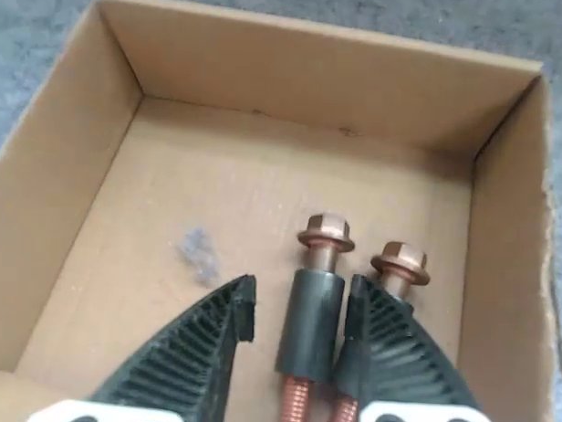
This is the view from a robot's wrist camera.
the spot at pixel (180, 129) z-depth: 18.0 cm
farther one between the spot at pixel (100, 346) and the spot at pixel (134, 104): the spot at pixel (134, 104)
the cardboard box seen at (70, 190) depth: 15.3 cm
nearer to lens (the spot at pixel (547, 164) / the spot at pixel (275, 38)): the spot at pixel (547, 164)
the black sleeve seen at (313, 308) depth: 13.3 cm
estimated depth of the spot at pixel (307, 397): 12.9 cm
